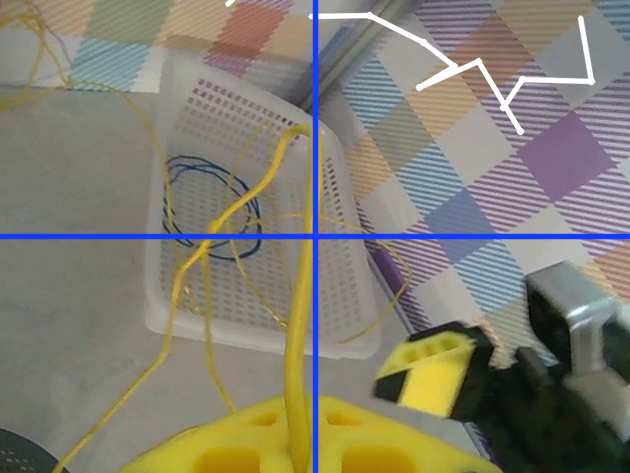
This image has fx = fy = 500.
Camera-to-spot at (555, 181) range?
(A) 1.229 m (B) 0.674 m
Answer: B
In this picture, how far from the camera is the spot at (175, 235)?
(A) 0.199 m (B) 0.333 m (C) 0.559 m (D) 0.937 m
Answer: C
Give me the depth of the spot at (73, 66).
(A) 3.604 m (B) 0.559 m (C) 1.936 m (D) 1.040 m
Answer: B
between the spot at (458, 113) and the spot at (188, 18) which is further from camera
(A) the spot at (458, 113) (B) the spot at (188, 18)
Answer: A
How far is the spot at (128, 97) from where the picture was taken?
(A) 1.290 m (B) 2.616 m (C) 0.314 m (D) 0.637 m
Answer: D
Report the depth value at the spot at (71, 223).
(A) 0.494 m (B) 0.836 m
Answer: A
